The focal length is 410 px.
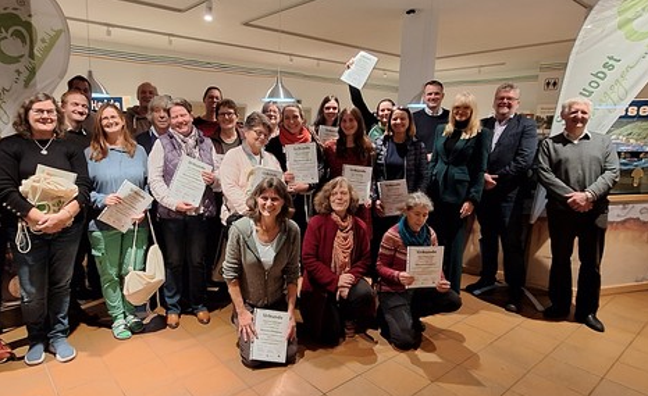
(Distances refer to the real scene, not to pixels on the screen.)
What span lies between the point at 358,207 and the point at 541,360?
1.47 metres

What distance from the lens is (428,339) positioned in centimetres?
278

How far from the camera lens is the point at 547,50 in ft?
25.7

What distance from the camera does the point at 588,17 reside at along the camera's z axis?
204cm

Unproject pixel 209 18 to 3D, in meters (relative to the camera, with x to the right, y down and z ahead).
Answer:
(-1.59, -2.46, 5.51)

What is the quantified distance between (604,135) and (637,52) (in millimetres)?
867

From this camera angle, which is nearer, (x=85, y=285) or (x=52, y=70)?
(x=52, y=70)

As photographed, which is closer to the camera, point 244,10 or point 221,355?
point 221,355

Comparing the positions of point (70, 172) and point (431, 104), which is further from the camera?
point (431, 104)

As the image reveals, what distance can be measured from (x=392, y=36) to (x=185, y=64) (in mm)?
4664

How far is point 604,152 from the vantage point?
2890 millimetres

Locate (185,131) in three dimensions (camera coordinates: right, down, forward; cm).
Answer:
(-94, -45, 267)

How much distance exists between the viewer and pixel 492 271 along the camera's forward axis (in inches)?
142

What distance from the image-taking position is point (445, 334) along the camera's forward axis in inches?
113

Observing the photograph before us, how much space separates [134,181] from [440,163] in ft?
7.20

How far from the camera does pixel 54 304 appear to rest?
7.67 ft

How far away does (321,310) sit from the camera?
260 cm

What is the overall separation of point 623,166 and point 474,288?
160 centimetres

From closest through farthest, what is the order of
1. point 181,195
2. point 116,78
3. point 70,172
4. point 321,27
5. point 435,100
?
point 70,172 < point 181,195 < point 435,100 < point 321,27 < point 116,78

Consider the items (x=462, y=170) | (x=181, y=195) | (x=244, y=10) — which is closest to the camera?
(x=181, y=195)

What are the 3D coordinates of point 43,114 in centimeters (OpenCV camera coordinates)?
(-151, -45, 208)

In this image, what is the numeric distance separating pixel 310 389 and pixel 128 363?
3.60ft

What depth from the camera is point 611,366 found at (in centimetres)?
257
